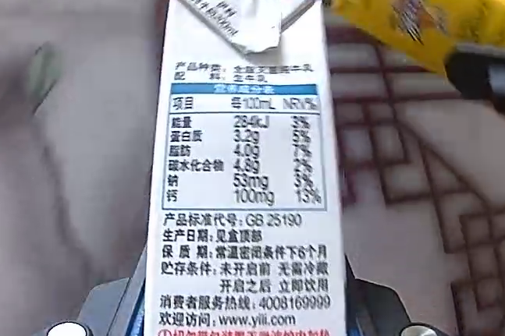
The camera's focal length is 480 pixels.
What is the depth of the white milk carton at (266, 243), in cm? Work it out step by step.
Actual span ≈ 3.7 cm
Opposite edges: (146, 244), (341, 243)
Apparent span = √((341 - 146)² + (244 - 243)²) = 195 px
Depth = focal length · actual span / apparent span = 480 · 3.7 / 195 = 9.1 cm
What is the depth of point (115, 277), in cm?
18.0
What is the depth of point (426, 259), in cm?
20.4
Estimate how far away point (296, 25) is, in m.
0.111
